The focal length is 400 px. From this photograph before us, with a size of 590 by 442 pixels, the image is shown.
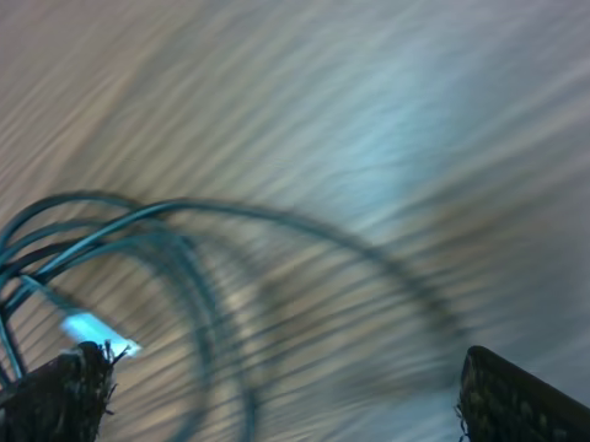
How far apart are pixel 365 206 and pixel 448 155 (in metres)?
0.037

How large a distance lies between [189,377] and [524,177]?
173 millimetres

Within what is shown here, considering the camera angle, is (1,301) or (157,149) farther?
(1,301)

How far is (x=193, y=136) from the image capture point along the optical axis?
0.610ft

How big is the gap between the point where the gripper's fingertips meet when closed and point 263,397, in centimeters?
10.3

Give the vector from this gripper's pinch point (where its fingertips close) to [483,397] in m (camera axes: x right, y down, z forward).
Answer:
(0.042, 0.004, -0.009)

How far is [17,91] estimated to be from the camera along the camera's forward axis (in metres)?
0.219

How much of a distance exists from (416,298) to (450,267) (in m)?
0.019

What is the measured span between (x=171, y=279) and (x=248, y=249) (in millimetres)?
45

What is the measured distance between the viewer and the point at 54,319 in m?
0.224

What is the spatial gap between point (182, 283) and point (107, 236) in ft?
0.163

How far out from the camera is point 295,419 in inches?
7.15

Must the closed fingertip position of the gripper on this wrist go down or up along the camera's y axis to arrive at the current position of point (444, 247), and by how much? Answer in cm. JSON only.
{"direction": "up", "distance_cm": 2.4}

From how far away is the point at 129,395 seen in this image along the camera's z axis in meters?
0.211

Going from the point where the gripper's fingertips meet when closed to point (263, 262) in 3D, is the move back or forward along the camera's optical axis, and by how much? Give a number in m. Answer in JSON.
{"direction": "forward", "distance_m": 0.085}

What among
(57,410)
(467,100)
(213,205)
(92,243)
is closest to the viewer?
(57,410)

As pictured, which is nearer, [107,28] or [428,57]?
[428,57]

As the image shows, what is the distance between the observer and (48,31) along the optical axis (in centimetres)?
20.9

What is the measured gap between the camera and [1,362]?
24.0 centimetres

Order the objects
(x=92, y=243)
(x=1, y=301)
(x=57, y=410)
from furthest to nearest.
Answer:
1. (x=1, y=301)
2. (x=92, y=243)
3. (x=57, y=410)

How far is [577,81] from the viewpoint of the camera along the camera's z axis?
0.451ft

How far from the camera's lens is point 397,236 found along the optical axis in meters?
0.161

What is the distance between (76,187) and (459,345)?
200mm

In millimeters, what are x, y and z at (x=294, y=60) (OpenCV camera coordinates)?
(0, -68, 168)

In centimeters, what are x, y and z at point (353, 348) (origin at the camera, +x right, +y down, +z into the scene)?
(2.5, 5.4, 17.0)

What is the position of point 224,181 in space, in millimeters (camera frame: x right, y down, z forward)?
(-32, -18, 183)
